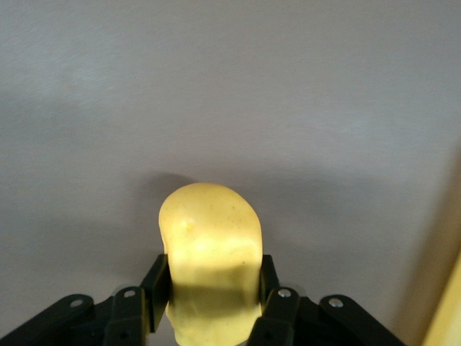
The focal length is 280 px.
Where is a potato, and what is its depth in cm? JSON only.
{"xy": [210, 227], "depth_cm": 13.1}
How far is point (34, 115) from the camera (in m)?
0.164
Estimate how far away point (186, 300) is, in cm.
13.4
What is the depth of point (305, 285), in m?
0.201
